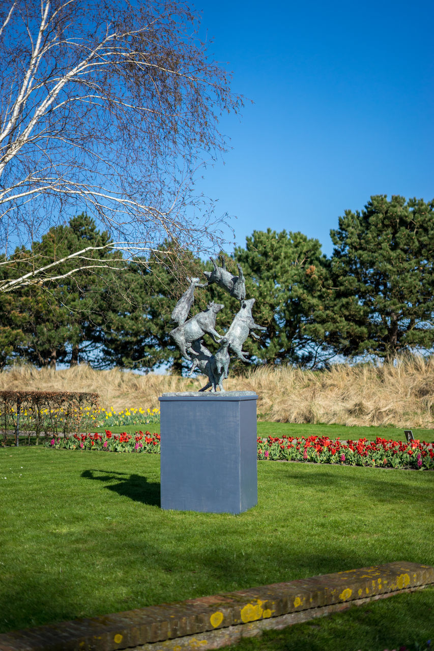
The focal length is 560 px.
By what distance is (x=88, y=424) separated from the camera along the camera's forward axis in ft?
47.4

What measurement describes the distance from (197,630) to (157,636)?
0.71 ft

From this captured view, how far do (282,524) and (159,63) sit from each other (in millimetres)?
6891

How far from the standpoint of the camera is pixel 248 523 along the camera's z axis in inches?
213

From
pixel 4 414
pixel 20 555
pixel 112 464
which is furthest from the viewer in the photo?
pixel 4 414

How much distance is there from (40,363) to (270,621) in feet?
101

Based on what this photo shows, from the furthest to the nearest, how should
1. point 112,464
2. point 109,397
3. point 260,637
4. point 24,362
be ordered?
point 24,362 > point 109,397 > point 112,464 > point 260,637

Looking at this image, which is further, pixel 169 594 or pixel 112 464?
pixel 112 464

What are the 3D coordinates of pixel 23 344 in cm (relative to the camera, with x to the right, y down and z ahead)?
(-999, 96, 2888)

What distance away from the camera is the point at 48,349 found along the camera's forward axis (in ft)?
103

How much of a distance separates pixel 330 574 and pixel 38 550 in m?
2.42

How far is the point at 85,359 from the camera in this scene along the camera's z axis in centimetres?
3212

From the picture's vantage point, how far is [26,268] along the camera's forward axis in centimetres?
1484

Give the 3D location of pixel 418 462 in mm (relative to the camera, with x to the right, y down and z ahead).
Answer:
(3224, 2189, 8922)

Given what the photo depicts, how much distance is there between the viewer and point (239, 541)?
4770 mm

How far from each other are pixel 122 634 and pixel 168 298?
2368 cm

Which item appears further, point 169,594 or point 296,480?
point 296,480

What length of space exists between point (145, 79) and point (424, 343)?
59.2 ft

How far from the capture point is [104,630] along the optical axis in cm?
267

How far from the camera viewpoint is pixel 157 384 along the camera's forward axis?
2103 cm

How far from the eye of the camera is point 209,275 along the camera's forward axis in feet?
21.5

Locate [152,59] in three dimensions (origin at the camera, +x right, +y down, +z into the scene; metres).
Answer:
(-0.99, -4.07, 8.54)

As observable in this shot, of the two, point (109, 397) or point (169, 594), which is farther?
point (109, 397)
